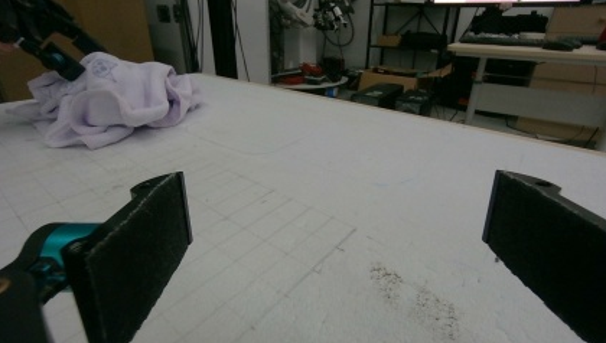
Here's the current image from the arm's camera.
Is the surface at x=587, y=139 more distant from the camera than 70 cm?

yes

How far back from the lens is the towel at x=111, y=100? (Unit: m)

0.339 m

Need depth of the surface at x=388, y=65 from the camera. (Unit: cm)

312.6 cm

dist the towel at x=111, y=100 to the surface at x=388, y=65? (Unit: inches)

123.7 in

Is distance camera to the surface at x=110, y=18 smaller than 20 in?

no

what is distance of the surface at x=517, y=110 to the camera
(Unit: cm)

163.1 cm

